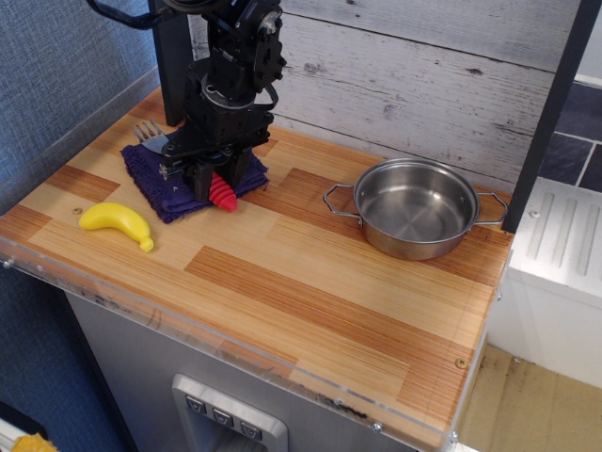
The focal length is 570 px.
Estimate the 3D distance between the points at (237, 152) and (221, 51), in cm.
10.3
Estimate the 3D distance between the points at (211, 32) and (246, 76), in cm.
3.7
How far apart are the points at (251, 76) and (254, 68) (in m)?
0.02
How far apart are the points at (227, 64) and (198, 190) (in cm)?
11.6
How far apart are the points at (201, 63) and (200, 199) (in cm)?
11.2
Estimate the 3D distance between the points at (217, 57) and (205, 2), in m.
0.10
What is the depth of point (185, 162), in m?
0.45
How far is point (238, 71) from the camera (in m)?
0.39
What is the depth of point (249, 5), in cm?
33.2
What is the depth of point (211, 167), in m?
0.45
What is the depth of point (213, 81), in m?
0.41
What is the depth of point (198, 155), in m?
0.44
